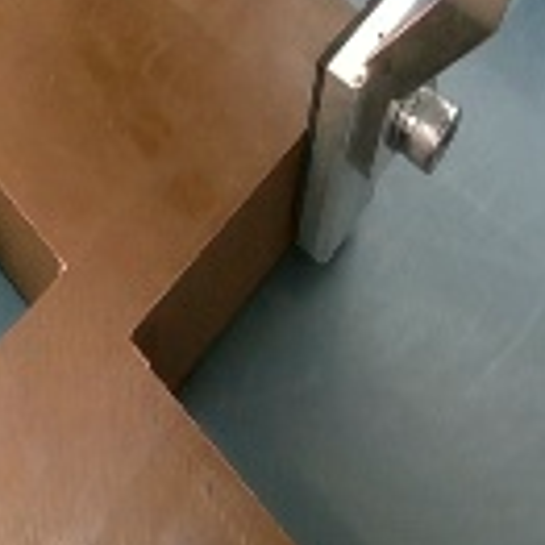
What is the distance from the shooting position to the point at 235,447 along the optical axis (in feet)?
0.411

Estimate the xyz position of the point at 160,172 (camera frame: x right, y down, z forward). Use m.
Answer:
(-0.021, -0.014, 0.117)

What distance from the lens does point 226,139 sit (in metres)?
0.122

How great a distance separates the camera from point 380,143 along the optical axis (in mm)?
123

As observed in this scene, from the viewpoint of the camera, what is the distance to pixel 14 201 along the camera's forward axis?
0.110 metres

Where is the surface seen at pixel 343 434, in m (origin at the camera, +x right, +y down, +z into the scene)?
(0.013, 0.023, 0.130)

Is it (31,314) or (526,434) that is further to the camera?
(526,434)

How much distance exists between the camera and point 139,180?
4.54 inches

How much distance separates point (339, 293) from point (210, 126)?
0.132 ft

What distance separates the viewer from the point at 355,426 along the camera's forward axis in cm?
13.1

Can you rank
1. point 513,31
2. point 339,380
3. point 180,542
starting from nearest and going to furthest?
point 180,542 < point 339,380 < point 513,31

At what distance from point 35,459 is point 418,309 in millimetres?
84

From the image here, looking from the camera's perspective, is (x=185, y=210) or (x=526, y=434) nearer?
(x=185, y=210)

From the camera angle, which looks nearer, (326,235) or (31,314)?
(31,314)

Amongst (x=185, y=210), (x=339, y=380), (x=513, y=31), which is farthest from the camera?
(x=513, y=31)

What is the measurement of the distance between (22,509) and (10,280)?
0.053m

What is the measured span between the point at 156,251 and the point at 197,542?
3.8cm

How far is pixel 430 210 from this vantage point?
15.5 centimetres

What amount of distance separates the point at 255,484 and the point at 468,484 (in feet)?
0.132

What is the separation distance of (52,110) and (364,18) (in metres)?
0.059

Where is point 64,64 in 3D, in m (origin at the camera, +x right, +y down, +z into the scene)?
(-0.042, -0.031, 0.125)

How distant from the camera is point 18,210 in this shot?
11.0 centimetres

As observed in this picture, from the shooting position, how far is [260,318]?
137mm
